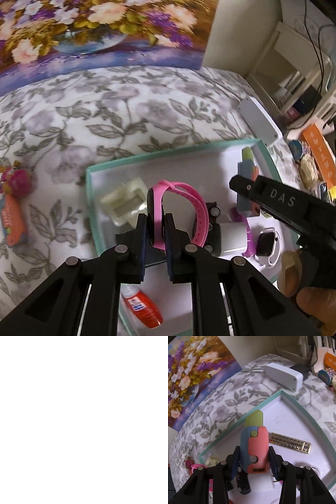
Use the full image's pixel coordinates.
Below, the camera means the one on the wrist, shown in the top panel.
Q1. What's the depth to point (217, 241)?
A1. 0.160m

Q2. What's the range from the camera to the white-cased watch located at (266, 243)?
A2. 0.179m

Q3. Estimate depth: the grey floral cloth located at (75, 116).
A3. 0.222m

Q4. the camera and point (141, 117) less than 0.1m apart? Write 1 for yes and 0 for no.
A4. 0

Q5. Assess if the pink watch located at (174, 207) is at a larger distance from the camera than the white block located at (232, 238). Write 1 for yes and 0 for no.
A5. 1

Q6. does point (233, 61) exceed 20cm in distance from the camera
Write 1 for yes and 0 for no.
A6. 1

